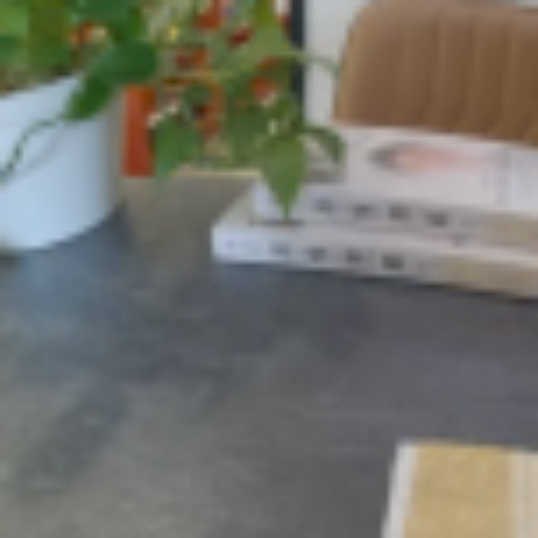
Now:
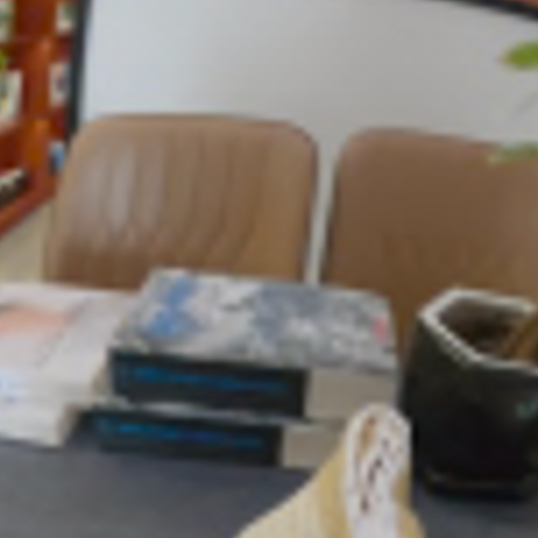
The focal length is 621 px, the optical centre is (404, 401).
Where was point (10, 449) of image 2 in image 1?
[464, 300]
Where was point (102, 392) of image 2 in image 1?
out of view
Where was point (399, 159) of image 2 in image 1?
out of view
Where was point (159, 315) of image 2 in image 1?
out of view
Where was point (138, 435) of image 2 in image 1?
out of view
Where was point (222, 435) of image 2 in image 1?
out of view
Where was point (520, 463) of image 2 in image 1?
out of view
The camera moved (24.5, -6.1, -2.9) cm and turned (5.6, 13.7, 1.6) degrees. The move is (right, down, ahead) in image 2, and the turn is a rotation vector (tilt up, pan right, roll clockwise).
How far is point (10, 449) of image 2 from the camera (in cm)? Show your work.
Match in image 1: (464, 300)
Lens distortion: too large to triangulate
Estimated depth ≈ 39.9 cm
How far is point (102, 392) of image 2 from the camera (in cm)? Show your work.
Match in image 1: out of view, so can't triangulate
Estimated depth ≈ 41.1 cm
